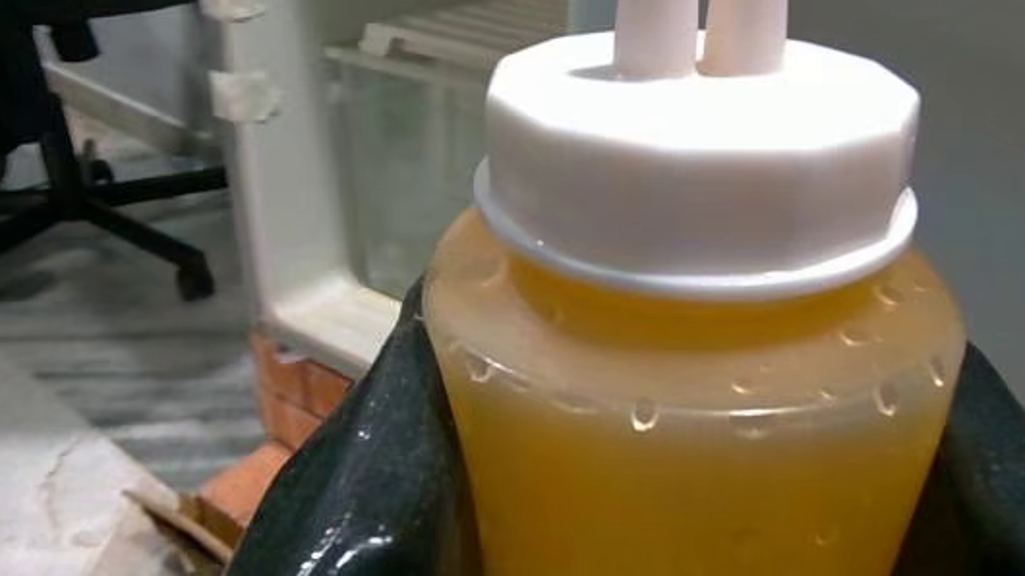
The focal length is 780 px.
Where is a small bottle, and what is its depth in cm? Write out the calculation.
Location: (697, 339)
Edge pixels: (429, 328), (909, 238)
Size in the image = √((909 - 429)² + (328 - 238)²) = 488 px
True size ≈ 3.9 cm
Distance = focal length × true size / size in the image = 780 × 3.9 / 488 = 6.2 cm
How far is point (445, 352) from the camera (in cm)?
6.2
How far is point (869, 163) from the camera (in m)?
0.056
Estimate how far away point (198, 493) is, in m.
0.771
